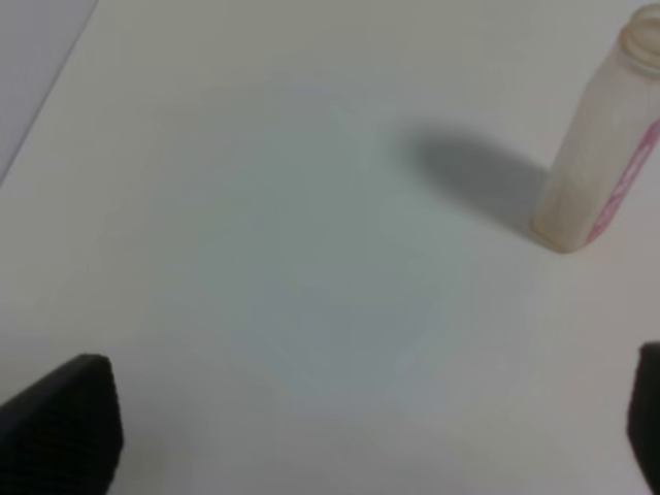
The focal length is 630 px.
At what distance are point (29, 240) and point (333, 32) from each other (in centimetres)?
30.5

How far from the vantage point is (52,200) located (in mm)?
424

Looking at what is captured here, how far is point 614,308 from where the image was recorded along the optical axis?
0.365 meters

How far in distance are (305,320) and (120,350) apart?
0.104 m

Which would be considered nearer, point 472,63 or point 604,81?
point 604,81

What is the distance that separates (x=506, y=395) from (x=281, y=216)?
7.03 inches

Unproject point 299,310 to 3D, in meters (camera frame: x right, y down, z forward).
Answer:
(-0.017, 0.039, 0.365)

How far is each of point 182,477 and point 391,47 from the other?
382 millimetres

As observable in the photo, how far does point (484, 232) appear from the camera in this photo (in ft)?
1.319

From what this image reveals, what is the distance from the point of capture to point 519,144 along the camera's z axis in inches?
17.91

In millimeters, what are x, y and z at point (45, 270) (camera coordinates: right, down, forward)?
(-173, 16, 386)

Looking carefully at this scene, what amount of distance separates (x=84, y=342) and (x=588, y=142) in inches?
11.67

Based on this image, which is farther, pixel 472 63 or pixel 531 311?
pixel 472 63

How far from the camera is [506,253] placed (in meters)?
0.391

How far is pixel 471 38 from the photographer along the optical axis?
0.542 m

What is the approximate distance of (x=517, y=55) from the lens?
526mm

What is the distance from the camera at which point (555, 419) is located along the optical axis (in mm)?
323

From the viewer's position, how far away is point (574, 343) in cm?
35.0

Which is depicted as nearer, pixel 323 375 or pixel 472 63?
pixel 323 375

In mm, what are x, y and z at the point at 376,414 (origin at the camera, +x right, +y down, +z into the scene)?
(25, 88, 324)

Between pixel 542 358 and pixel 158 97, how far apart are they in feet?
1.122
